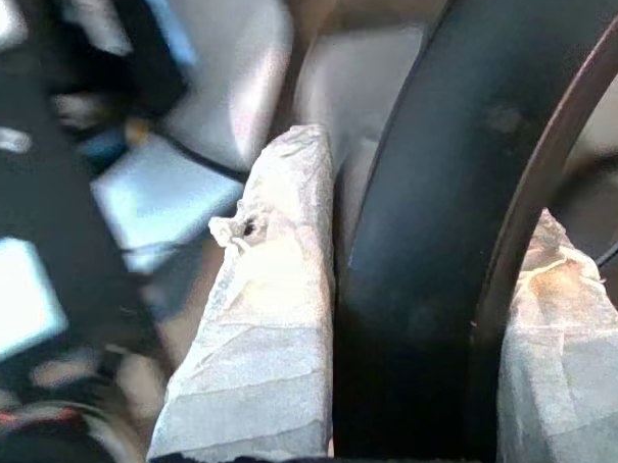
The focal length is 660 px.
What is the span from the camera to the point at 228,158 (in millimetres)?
602

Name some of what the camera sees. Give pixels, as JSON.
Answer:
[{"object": "black ring", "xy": [455, 153]}]

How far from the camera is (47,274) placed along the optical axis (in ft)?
1.248

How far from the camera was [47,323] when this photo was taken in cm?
38.3

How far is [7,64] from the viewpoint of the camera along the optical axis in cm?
37.4

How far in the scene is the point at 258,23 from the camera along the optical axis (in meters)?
0.594

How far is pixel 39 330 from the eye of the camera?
1.255 feet

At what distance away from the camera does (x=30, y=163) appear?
0.377 m

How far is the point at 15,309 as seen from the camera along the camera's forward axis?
0.379 meters
